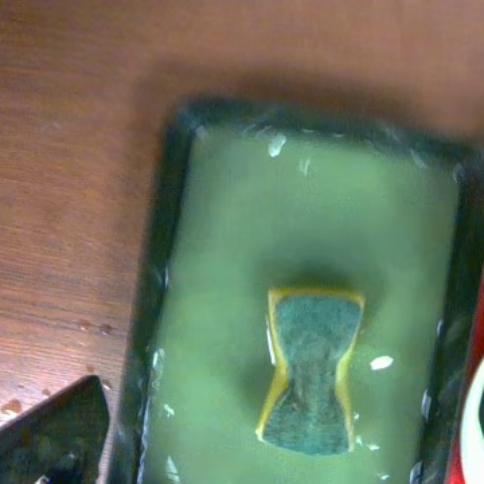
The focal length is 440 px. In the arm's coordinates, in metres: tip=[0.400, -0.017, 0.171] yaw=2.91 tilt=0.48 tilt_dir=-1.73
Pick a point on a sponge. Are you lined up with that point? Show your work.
Sponge: pixel (315, 315)
Going straight down, the gripper lands at: (307, 308)
Offset right in the picture: about 0.004 m
Offset up in the picture: about -0.004 m
Picture right, in the arm's axes = (cos(yaw), sin(yaw)) = (cos(2.91), sin(2.91)) = (-0.973, 0.230)
Picture up, in the arm's axes = (-sin(yaw), cos(yaw)) = (-0.230, -0.973)
Move = offset right * picture right + offset up * picture up = 0.004 * (-0.973, 0.230) + (-0.004) * (-0.230, -0.973) = (-0.003, 0.005) m
Target = tip + move = (0.400, -0.017) + (-0.003, 0.005) = (0.397, -0.012) m
Distance to move = sqrt((-0.003)^2 + 0.005^2) = 0.006 m
Lined up (within 0.02 m)? 0.006 < 0.02, so yes
